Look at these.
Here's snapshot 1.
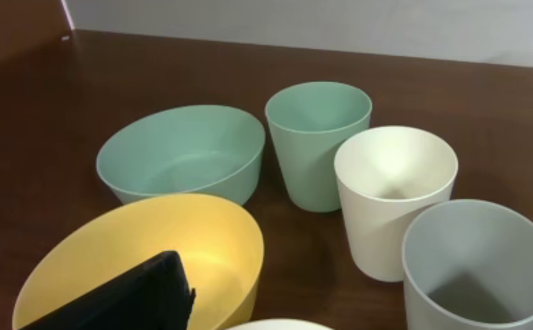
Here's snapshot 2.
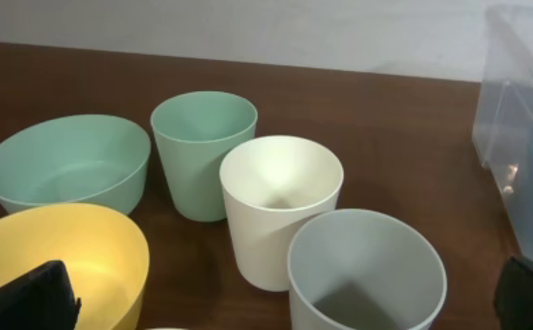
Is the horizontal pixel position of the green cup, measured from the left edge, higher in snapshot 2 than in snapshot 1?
no
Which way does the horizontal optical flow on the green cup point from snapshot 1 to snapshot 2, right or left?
left
